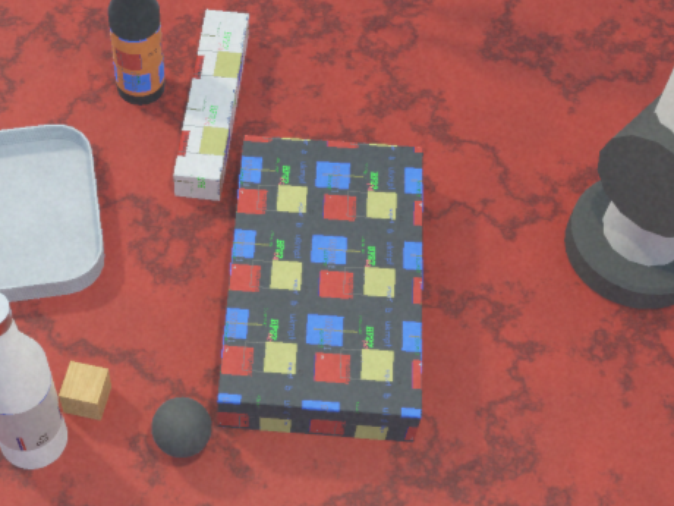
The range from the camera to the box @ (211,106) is 1.197 meters.
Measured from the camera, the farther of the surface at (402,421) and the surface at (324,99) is the surface at (324,99).
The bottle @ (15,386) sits 0.891 meters from the camera.
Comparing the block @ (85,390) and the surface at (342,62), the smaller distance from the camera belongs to the block @ (85,390).
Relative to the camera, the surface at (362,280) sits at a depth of 1.078 meters.
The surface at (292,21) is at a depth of 1.314 meters.
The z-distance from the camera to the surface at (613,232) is 1.133 meters.
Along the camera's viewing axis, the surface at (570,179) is 1.225 meters out.
